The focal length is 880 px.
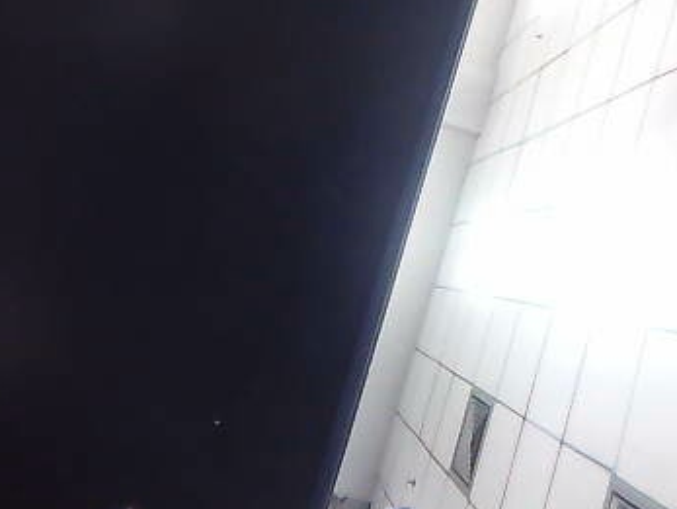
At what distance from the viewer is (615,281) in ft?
9.827

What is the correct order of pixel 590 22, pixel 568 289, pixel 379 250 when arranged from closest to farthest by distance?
pixel 379 250, pixel 568 289, pixel 590 22

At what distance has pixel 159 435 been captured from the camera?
332mm

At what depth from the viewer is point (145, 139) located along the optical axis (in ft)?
1.097

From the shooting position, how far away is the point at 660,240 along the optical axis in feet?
9.176

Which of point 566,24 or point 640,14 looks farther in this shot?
point 566,24

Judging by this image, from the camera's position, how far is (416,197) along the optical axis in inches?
13.27

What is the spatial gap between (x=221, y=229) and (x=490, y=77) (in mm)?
4896

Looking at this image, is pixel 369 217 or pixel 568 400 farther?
pixel 568 400

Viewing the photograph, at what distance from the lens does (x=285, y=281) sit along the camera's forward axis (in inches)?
13.12

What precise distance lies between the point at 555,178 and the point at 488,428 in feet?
3.494

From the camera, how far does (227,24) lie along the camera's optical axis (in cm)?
33.6

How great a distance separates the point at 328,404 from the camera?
333mm

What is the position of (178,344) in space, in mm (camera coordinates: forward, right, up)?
(333, -59, -33)

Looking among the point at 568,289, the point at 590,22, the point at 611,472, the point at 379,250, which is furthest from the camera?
the point at 590,22

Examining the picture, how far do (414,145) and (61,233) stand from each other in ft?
0.448

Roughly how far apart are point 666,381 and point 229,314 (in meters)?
2.447

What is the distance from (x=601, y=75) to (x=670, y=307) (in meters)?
1.320

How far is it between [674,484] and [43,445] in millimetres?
2329

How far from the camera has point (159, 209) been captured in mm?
334

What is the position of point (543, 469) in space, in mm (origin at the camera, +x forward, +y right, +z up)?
(3132, 704, -731)

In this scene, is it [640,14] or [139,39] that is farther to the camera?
[640,14]

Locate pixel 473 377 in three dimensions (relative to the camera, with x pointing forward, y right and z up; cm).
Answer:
(396.9, 59.3, -53.7)
